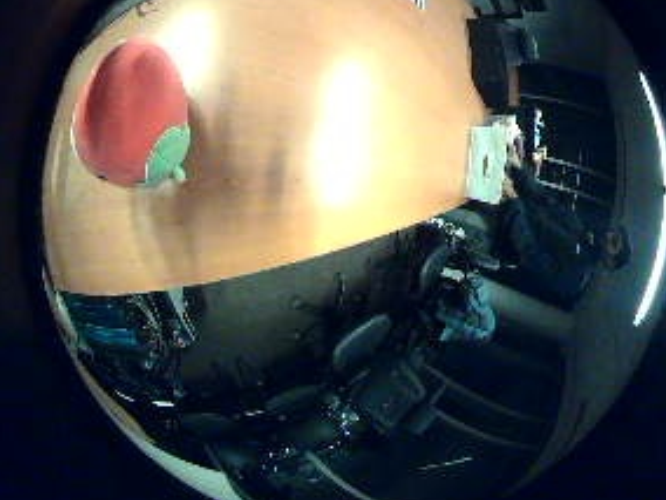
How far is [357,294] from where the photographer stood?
1.803m

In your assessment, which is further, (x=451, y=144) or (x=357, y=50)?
(x=451, y=144)

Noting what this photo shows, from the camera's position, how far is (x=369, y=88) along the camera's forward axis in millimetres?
199

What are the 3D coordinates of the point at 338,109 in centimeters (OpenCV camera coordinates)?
(0.4, -19.6, 19.5)

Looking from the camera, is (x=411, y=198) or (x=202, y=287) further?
(x=202, y=287)

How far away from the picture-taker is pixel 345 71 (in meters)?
0.168

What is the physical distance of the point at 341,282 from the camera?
5.001 ft

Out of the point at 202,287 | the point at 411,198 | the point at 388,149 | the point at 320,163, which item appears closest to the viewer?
the point at 320,163

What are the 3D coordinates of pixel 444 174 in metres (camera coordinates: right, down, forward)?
(0.355, -0.227, 0.452)

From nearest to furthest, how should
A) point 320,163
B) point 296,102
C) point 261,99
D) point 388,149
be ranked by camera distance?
point 261,99, point 296,102, point 320,163, point 388,149

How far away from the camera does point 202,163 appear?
147mm

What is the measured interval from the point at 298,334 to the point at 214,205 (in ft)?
5.284

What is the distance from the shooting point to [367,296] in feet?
6.283

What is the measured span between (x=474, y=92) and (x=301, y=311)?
5.908ft

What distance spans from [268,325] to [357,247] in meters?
0.956

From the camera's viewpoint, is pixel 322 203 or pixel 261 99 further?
pixel 322 203

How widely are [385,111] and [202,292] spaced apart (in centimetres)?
121.0

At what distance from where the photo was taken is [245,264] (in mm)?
229

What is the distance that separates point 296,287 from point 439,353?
187.0cm

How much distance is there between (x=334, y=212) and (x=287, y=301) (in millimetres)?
1185

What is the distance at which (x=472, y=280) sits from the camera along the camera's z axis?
1.365 m

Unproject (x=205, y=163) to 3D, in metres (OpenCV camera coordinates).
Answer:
(-0.140, -0.083, 0.148)

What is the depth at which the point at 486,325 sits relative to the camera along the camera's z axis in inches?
43.36
